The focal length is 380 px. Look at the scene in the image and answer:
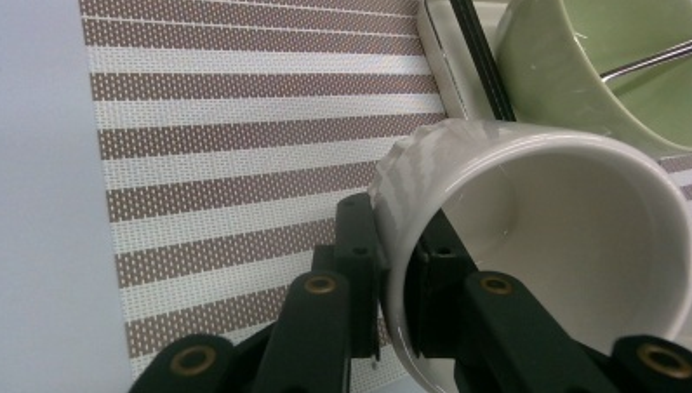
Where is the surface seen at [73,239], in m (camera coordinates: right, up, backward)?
(-0.090, -0.014, -0.124)

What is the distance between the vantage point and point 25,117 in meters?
0.127

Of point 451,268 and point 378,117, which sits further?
point 378,117

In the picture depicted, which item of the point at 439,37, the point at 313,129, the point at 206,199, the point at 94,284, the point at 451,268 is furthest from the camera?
the point at 439,37

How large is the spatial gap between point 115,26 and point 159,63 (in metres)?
0.021

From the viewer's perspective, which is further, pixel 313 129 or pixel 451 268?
pixel 313 129

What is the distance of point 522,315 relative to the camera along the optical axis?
6.4cm

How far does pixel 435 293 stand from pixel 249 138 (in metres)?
0.107

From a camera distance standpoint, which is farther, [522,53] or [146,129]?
[522,53]

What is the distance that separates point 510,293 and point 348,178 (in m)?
0.107

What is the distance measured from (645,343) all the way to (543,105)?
135 mm

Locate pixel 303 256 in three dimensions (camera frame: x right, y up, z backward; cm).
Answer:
(-1.7, -2.4, -15.2)

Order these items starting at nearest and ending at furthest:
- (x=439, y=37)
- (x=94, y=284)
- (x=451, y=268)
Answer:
(x=451, y=268), (x=94, y=284), (x=439, y=37)

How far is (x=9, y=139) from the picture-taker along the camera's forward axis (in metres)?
0.124

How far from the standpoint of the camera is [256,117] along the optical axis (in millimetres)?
159

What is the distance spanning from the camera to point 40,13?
0.137m

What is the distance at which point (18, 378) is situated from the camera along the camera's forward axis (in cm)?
11.0

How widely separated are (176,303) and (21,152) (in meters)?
0.071

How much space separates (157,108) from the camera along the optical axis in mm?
144

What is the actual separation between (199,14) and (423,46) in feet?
0.375

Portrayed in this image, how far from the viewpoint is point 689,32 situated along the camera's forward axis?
204 millimetres

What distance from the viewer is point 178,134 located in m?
0.145

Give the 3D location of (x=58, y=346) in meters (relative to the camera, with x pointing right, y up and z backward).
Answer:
(-0.089, -0.046, -0.115)
